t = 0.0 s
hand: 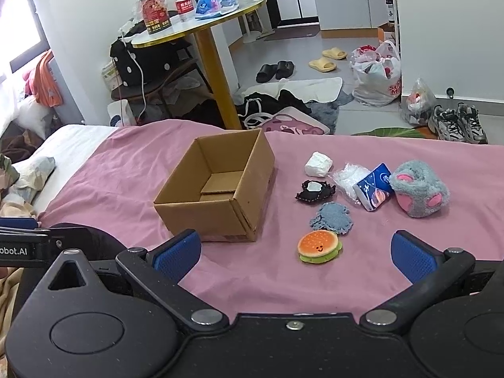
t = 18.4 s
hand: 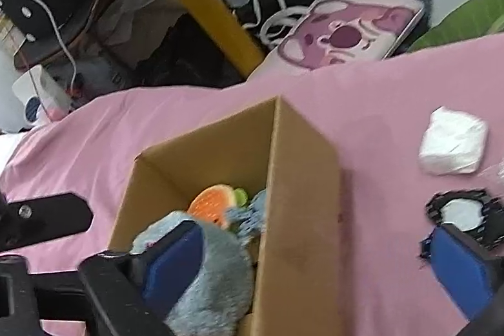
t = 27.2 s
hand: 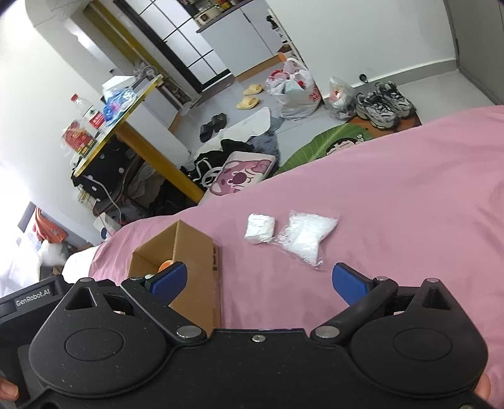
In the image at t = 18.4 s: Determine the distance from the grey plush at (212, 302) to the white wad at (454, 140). 20.2 centimetres
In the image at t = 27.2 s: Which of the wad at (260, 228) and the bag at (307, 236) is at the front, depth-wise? the bag
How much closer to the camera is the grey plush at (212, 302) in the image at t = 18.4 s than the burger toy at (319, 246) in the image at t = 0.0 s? 9.4 centimetres
